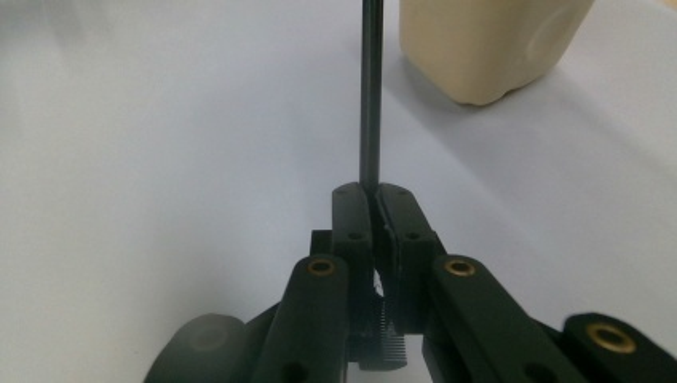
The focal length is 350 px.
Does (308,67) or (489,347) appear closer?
(489,347)

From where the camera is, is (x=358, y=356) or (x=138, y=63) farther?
(x=138, y=63)

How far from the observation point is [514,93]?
0.218 meters

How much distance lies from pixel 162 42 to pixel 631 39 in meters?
0.348

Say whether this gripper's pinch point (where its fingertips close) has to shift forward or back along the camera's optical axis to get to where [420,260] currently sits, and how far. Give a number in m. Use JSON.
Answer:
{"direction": "back", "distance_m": 0.036}

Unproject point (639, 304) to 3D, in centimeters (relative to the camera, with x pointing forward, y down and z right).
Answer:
(15.2, 5.0, 13.3)

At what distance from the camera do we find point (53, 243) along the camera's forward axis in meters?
0.206

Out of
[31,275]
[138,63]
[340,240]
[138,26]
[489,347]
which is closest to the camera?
[489,347]

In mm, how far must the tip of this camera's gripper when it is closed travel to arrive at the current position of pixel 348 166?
97

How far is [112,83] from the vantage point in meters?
0.272

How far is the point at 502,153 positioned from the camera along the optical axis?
0.649 feet

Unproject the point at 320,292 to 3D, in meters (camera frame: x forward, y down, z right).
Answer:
(0.062, 0.018, -0.003)

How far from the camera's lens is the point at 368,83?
9.7 cm

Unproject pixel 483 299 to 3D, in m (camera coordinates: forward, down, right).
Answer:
(0.061, 0.019, 0.026)

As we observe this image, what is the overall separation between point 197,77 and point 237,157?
8.9cm

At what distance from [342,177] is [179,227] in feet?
0.325

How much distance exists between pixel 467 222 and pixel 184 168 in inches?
6.83

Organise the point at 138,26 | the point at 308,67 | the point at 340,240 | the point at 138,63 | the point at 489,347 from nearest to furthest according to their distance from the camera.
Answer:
the point at 489,347 < the point at 340,240 < the point at 308,67 < the point at 138,63 < the point at 138,26

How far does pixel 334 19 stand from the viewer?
0.906 ft

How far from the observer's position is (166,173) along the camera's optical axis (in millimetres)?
222

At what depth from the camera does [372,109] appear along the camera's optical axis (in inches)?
3.82

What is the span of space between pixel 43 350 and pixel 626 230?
29.7 centimetres

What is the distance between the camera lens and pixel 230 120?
0.237 meters

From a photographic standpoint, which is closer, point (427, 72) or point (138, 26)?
point (427, 72)

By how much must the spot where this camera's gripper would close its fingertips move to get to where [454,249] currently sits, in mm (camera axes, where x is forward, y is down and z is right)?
(62, 23, 50)

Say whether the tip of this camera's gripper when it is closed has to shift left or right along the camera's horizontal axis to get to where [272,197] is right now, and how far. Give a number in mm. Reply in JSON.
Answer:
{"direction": "left", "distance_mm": 47}

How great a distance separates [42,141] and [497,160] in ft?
1.017
